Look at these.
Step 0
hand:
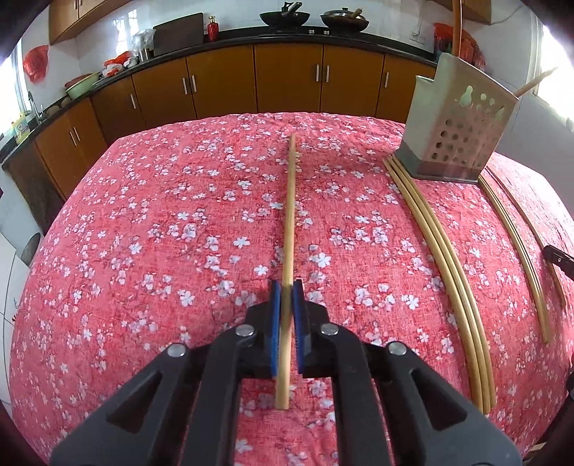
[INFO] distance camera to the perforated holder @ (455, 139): 16.8 cm
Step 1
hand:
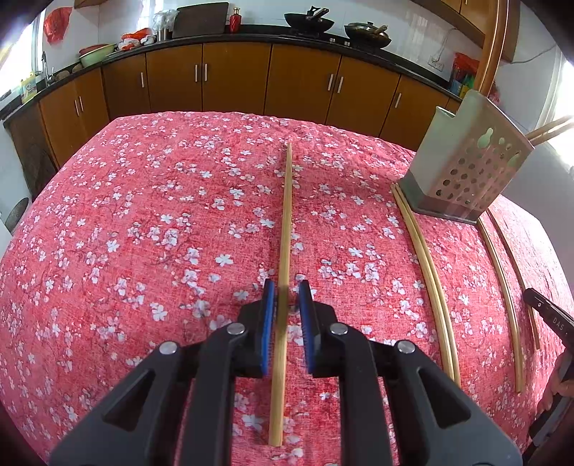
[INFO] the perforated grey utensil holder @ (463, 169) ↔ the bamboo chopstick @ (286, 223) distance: 18.4 cm
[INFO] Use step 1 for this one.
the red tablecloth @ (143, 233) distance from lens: 14.2 cm
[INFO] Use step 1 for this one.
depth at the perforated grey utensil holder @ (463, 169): 15.8 cm
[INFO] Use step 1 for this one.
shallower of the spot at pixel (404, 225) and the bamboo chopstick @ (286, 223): the bamboo chopstick @ (286, 223)
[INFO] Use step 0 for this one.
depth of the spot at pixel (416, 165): 20.4 cm
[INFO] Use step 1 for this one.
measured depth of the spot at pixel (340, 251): 16.0 cm
